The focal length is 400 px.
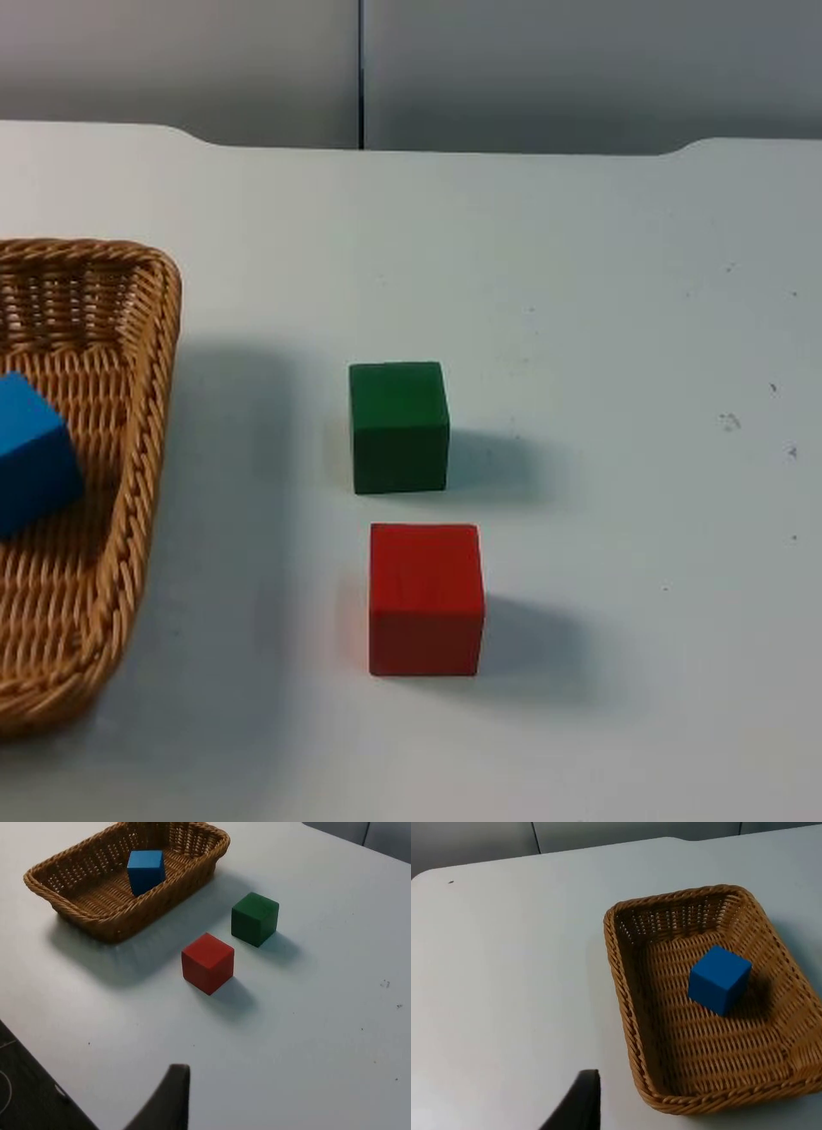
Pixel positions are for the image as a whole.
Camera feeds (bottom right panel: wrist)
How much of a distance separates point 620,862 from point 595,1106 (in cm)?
67.6

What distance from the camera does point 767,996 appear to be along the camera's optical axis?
0.47 meters

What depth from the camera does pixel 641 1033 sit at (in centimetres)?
41.3

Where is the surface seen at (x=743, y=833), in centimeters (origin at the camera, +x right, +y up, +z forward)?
(25.8, 28.9, 82.1)

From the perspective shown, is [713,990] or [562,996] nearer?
[713,990]

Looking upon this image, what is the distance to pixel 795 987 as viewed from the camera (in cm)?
42.3

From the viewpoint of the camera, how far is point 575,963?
56.1cm

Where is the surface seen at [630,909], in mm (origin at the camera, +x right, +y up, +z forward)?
(19, 88, 532)

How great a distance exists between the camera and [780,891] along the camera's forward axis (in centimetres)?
62.7

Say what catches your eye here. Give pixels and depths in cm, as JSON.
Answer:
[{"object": "blue cube", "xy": [720, 980], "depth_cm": 43.4}, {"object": "basket", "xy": [619, 976], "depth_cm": 45.2}]

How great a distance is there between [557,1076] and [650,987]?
159mm

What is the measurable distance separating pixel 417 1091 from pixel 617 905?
326 millimetres

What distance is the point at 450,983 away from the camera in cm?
55.8

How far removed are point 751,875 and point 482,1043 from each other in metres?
0.49

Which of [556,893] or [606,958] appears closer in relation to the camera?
[606,958]

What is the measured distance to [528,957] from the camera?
0.58 metres

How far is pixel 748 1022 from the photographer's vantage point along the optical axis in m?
0.46

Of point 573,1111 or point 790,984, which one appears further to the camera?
point 790,984
